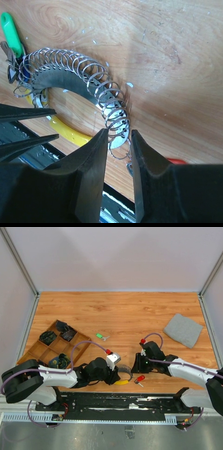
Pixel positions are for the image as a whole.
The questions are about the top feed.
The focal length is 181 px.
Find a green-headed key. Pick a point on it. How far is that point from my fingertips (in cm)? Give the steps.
Where the fingertips would meet: pixel (118, 134), depth ≈ 14.9 cm
Green-headed key: pixel (8, 28), depth ≈ 19.5 cm
Ahead = object depth - fingertip depth = 19.5 - 14.9 = 4.6 cm
Right of the fingertips ≈ -12.2 cm
Down from the fingertips ≈ -10.9 cm
Distance = √(ahead² + right² + down²) = √(4.6² + (-12.2)² + (-10.9)²) = 17.0 cm
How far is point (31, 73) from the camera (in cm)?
20.6
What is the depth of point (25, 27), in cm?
18.9
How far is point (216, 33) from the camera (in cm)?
10.4
